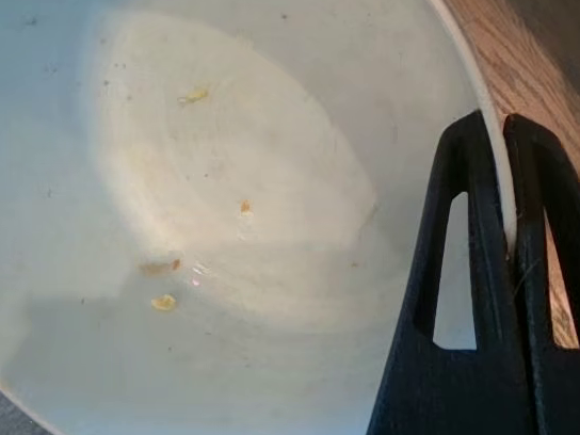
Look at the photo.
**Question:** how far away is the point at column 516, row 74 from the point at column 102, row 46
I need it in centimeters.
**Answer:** 60.8 cm.

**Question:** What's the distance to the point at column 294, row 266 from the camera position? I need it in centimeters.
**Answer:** 18.3 cm.

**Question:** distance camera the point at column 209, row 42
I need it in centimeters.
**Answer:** 16.7 cm.

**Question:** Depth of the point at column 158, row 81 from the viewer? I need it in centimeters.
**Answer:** 17.4 cm.

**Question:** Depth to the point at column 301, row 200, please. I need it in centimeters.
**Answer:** 17.8 cm.

